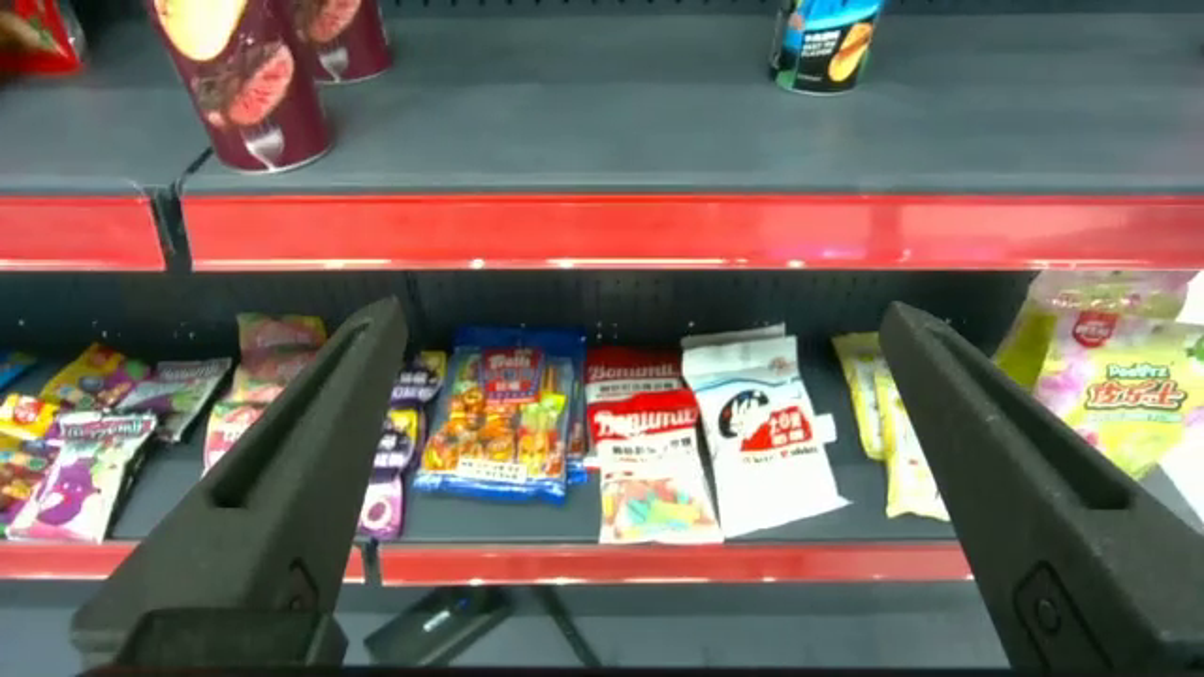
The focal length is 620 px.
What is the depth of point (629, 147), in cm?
36.4
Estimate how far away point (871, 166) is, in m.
0.34
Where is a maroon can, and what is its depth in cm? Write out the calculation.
Pixel: (232, 36)
Endpoints: (191, 93), (304, 57)
Apparent size = √((304 − 191)² + (93 − 57)²) = 119 px
Physical size ≈ 6.0 cm
Distance from the camera = focal length × physical size ÷ apparent size = 620 × 6.0 ÷ 119 = 31.3 cm
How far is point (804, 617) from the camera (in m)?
0.97
